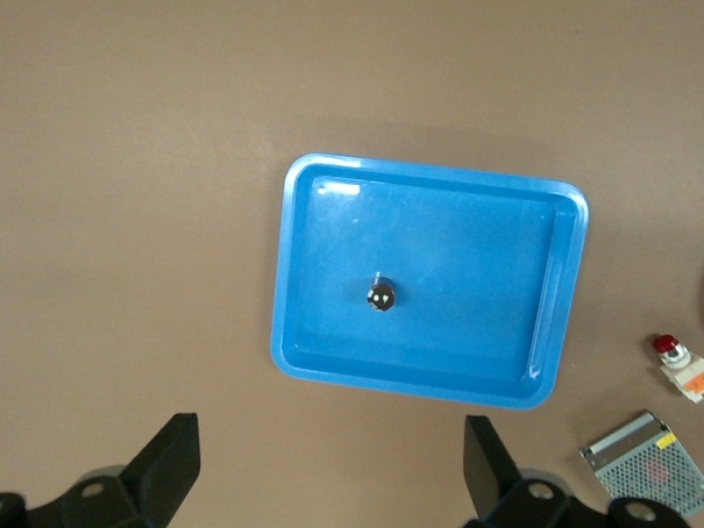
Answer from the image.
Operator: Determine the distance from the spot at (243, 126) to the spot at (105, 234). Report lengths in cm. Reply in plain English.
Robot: The distance separating the spot at (243, 126) and the spot at (105, 234) is roughly 22.1 cm.
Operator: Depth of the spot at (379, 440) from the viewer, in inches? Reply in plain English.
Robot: The spot at (379, 440) lies at roughly 22.7 in from the camera.
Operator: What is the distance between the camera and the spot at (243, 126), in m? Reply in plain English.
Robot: The spot at (243, 126) has a depth from the camera of 0.527 m.
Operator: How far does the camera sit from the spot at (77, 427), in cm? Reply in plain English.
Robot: The spot at (77, 427) sits 60.9 cm from the camera.
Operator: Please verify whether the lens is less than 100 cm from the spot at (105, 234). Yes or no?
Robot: yes
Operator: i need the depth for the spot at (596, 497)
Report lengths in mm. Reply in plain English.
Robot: The spot at (596, 497) is at a depth of 563 mm.
